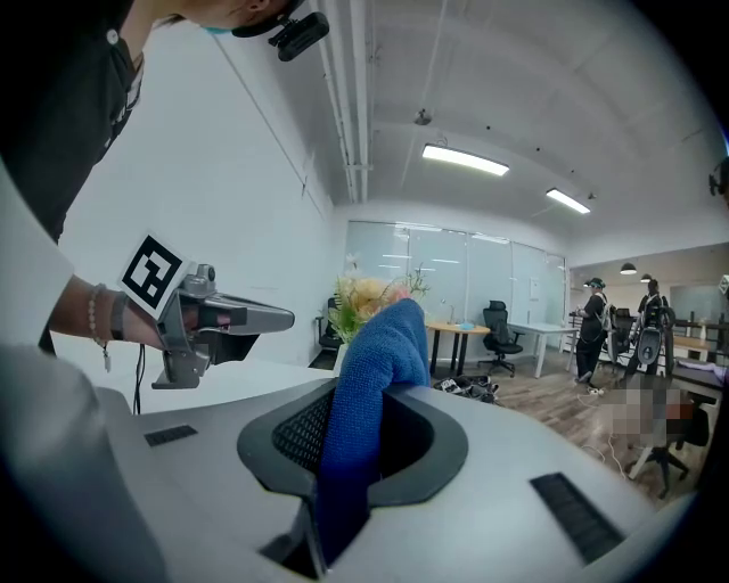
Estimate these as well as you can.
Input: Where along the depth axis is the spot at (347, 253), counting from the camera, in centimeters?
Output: 300.7
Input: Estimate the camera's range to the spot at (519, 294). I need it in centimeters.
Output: 291.6
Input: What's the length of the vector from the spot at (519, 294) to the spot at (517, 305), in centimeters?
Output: 25.4
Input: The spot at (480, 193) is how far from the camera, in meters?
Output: 2.933
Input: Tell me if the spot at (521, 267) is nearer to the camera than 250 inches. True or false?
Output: true
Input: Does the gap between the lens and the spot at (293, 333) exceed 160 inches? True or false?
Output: false
